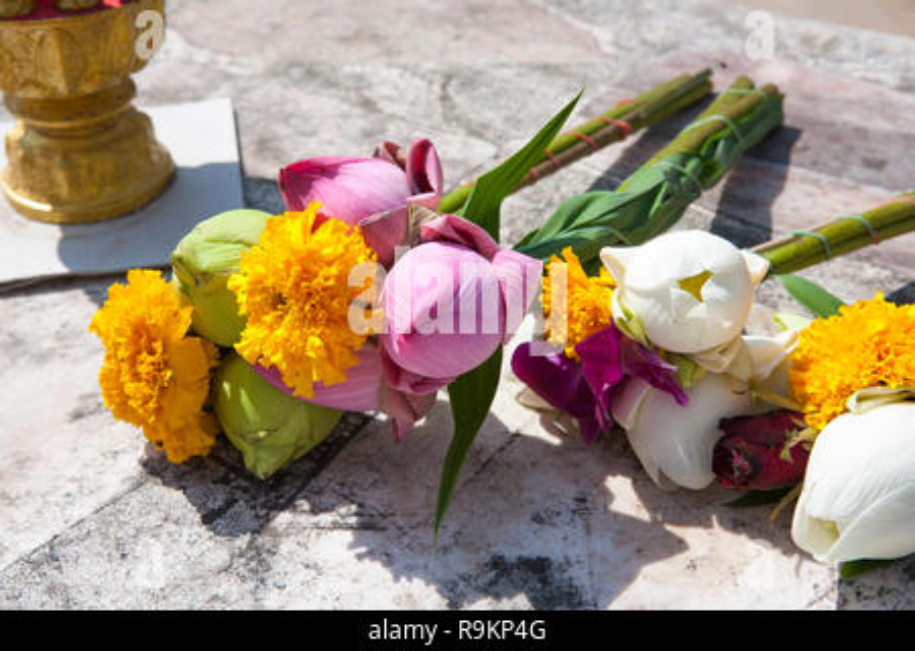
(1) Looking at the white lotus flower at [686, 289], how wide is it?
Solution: 4.6 cm
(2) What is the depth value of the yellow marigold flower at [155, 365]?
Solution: 49.9 cm
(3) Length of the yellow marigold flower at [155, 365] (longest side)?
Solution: 6.8 cm
